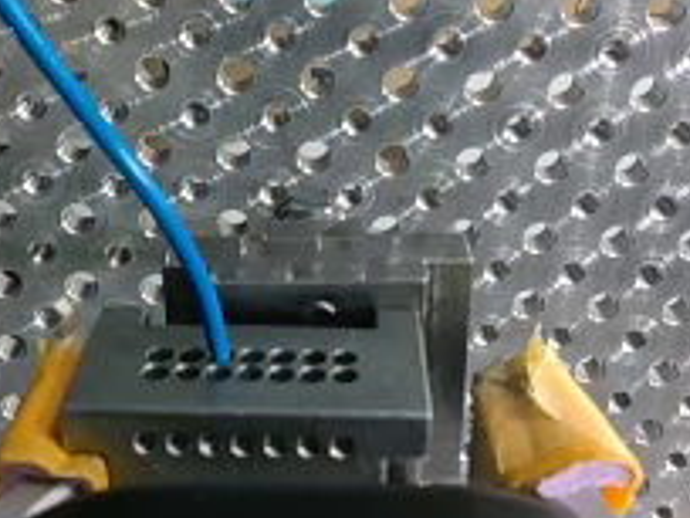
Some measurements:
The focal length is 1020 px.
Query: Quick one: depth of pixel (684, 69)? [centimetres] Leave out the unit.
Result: 25.1
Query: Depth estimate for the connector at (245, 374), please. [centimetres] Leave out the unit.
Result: 11.9
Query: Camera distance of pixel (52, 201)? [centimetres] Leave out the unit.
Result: 25.8
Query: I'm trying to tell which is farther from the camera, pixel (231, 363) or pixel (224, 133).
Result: pixel (224, 133)
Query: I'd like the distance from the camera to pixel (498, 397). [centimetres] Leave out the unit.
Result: 12.7
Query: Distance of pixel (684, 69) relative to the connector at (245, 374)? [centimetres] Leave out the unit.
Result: 17.3
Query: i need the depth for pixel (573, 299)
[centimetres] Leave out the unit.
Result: 28.0
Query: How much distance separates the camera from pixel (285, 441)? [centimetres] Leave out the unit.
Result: 11.4
